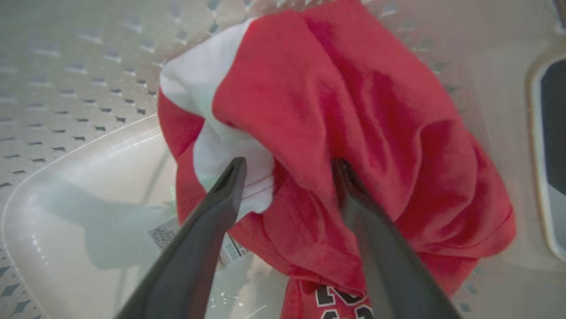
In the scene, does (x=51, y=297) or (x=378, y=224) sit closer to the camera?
(x=378, y=224)

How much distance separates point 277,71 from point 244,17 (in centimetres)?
2.5

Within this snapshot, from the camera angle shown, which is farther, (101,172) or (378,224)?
(101,172)

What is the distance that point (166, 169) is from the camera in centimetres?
16.3

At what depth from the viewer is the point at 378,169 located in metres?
0.093

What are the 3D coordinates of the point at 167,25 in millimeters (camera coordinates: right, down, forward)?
(-40, -45, 74)

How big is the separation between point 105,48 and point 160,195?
0.118 meters

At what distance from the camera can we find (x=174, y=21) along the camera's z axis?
0.074 metres

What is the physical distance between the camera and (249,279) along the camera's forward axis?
18.2 centimetres

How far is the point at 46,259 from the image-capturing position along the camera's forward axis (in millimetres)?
137

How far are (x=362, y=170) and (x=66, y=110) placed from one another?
13.5 cm

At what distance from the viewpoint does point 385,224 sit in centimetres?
6.9

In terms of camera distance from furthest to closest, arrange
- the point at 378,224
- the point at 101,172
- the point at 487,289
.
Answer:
the point at 101,172, the point at 487,289, the point at 378,224

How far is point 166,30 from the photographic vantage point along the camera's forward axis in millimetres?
77

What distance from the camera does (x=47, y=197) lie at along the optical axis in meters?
0.134

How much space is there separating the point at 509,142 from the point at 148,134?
0.693ft

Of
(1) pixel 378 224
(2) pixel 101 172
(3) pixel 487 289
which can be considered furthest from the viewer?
(2) pixel 101 172

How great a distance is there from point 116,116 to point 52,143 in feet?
0.111

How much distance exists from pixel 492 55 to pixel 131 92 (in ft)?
0.541

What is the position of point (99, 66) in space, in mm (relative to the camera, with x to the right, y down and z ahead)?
(-70, -33, 80)

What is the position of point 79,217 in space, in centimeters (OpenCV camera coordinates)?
(-14.3, 4.6, 14.6)

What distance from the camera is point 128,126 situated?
5.58 inches

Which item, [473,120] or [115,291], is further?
[115,291]
